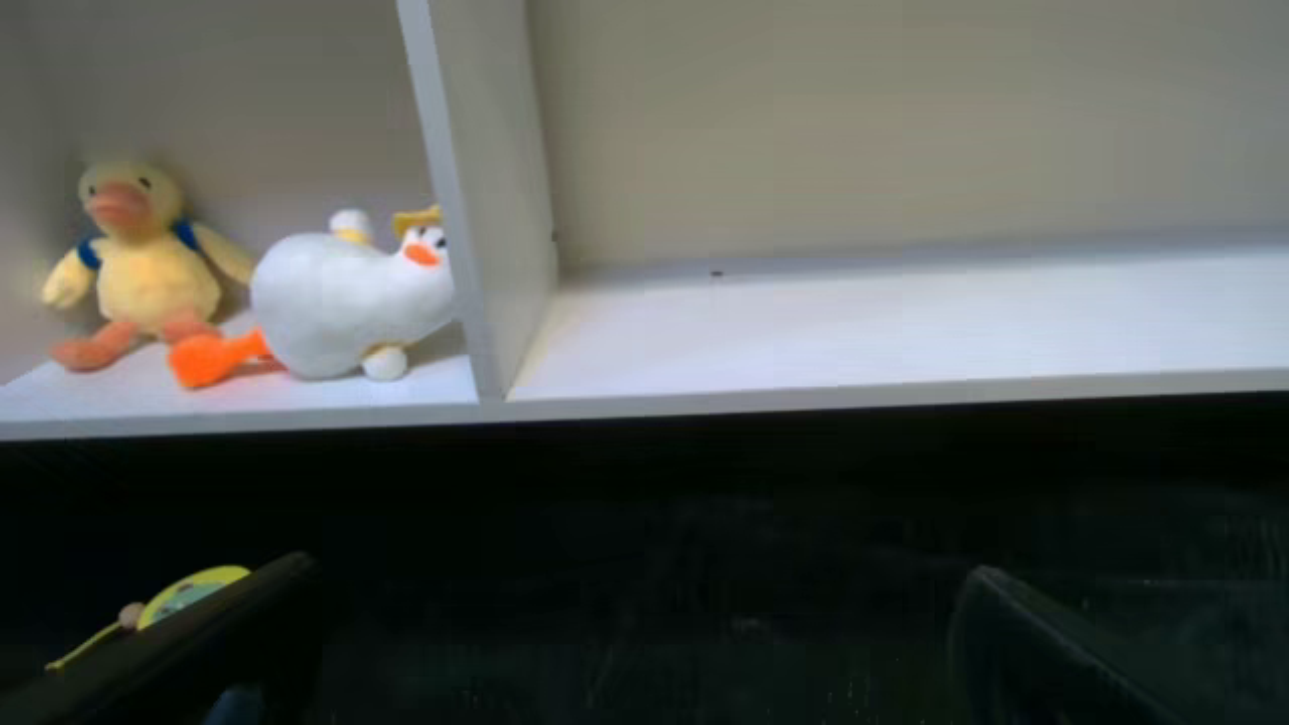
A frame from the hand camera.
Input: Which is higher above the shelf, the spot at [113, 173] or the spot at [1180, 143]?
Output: The spot at [113, 173] is higher.
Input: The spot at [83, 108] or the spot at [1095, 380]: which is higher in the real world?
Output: The spot at [83, 108] is higher.
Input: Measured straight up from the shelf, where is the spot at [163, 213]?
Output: It's 7.3 cm up.
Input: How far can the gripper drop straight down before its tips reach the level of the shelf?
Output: The drop is 8.8 cm.
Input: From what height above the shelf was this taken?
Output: The camera is at 16.3 cm.
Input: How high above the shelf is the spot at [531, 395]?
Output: Its height is 0.0 cm.
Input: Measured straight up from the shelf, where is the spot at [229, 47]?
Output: Its height is 16.1 cm.
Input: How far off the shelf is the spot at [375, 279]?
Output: It's 5.4 cm up.
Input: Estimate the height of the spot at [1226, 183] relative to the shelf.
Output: Its height is 3.0 cm.
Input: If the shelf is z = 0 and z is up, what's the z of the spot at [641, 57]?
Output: Its height is 13.4 cm.
